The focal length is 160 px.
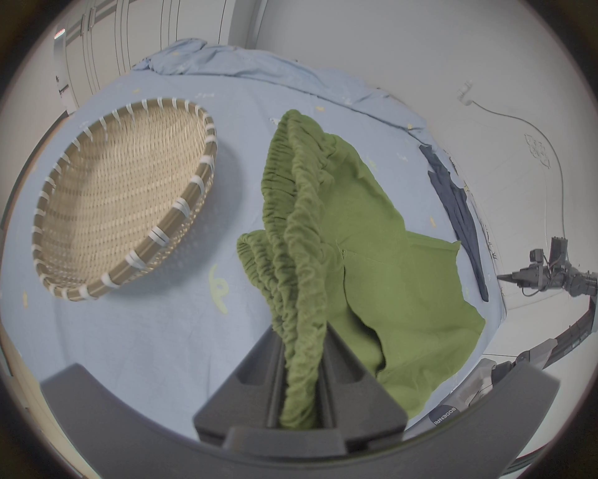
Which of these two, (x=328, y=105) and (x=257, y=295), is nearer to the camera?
(x=257, y=295)

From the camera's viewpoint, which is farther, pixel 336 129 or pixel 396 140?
pixel 396 140

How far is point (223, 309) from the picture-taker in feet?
0.51

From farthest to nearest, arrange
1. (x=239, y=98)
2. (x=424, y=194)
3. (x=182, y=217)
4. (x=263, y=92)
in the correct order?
(x=424, y=194) → (x=263, y=92) → (x=239, y=98) → (x=182, y=217)

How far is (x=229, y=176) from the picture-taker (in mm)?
216

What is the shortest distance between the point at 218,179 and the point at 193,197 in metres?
0.11

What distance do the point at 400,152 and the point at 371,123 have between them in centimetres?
15.6

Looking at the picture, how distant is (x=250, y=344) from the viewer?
149mm

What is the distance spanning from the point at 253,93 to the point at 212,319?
20.58 inches

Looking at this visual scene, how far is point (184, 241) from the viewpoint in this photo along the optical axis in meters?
0.17

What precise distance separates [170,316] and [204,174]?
150 millimetres

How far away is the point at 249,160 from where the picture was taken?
238mm

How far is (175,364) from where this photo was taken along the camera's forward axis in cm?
11.5

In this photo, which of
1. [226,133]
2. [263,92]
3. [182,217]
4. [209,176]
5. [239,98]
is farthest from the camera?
[263,92]

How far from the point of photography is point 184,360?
4.74 inches

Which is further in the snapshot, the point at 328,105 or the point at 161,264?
the point at 328,105

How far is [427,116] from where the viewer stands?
92.5cm

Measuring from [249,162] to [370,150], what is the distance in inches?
13.18

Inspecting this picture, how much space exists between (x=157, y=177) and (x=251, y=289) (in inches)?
8.37

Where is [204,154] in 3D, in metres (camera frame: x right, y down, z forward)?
(-0.091, -0.081, 0.130)

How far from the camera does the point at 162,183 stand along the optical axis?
177 mm

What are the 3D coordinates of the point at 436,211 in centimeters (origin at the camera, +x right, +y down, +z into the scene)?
(41.7, -8.4, 39.2)

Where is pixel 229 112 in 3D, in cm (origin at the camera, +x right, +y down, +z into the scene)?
(-15.2, -27.6, 27.7)
